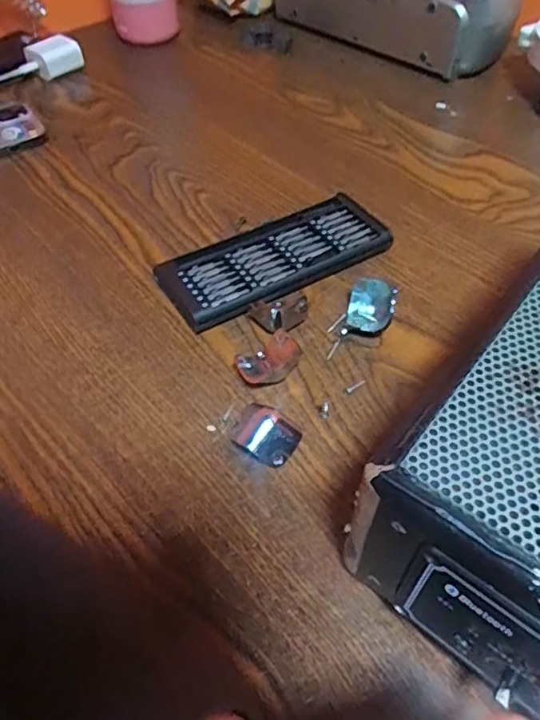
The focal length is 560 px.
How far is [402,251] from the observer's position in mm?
392

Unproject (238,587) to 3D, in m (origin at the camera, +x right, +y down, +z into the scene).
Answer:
(-0.014, 0.104, 0.255)

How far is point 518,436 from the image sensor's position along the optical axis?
19.2 cm

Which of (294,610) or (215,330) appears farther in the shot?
(215,330)

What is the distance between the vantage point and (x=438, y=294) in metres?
0.366

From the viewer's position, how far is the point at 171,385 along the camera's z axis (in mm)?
327

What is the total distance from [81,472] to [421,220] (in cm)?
28.9

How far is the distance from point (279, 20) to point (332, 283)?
365 mm

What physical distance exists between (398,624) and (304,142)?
0.360 m

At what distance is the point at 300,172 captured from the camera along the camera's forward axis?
1.428 ft

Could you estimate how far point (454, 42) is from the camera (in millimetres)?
500

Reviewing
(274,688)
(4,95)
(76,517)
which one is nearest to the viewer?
(274,688)

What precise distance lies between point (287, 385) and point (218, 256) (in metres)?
0.106

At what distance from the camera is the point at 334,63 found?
1.794 feet

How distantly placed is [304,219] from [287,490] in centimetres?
19.5

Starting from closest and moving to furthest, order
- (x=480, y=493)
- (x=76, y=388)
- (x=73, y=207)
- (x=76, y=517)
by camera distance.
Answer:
(x=480, y=493) → (x=76, y=517) → (x=76, y=388) → (x=73, y=207)

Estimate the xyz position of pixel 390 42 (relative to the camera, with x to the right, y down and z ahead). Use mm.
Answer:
(116, -307, 540)

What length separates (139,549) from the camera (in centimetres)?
26.9

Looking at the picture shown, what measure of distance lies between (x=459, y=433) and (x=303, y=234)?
22.0 cm

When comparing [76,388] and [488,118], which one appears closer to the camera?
[76,388]

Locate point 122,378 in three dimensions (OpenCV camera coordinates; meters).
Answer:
(-0.087, 0.011, 0.330)

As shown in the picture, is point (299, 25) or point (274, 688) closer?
point (274, 688)

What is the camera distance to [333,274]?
0.373 m
